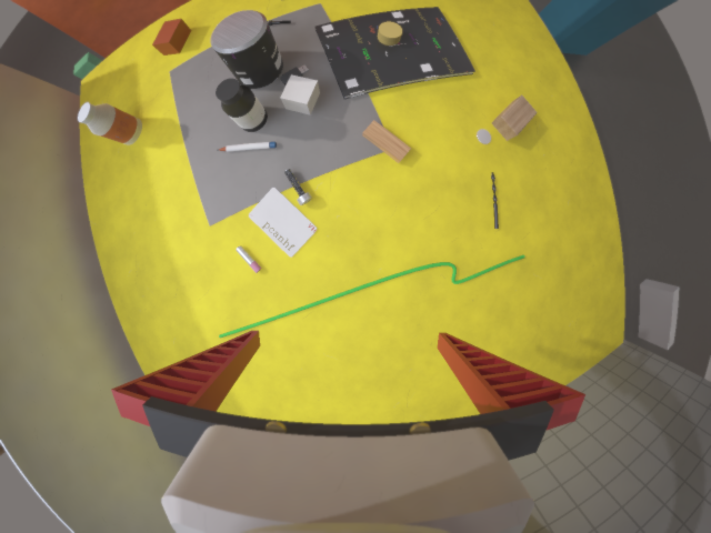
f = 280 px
How much farther away does the block at pixel (386, 141) sit than the bottle at pixel (241, 104)? Use mm. Leave out the unit. 74
What's the range from the camera to the battery at pixel (248, 259)? Use mm. Leave out the unit. 365
What distance is the pen at pixel (249, 147) from the camera at? Use mm. Leave out the unit. 344
Please tell me the depth of point (292, 219) as seen from the camera. Use mm. Leave out the unit. 368
Tell me the distance from the camera to point (318, 69). Use mm. Leave out the unit. 339
Report the depth value at the cube at pixel (300, 94). Use mm. Leave out the unit. 309
I need to know: is the bolt at pixel (298, 188) over 200 mm from the camera? True or false? True.
